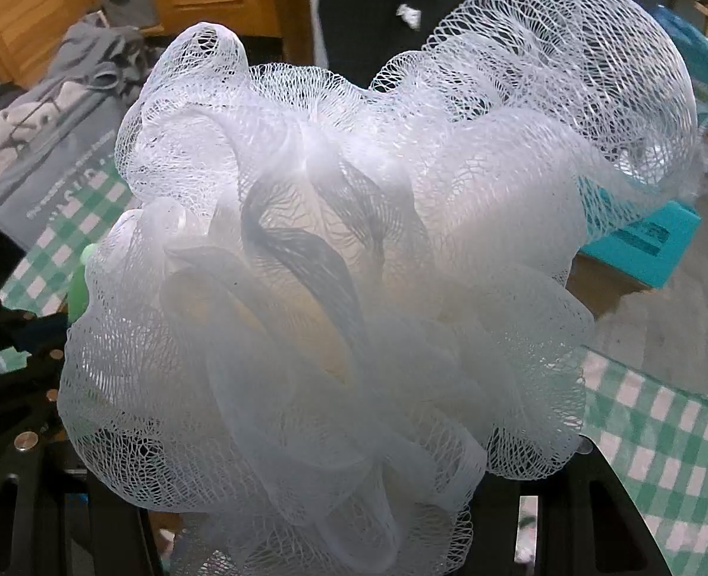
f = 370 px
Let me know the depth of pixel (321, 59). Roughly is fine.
It's about 56 centimetres away.
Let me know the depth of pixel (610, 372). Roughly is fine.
It's about 32 centimetres away.
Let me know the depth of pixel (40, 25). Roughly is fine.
It's about 56 centimetres away.
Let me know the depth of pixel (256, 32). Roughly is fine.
It's about 59 centimetres away.
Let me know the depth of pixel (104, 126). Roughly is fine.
It's about 51 centimetres away.
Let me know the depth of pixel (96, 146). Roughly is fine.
It's about 51 centimetres away.
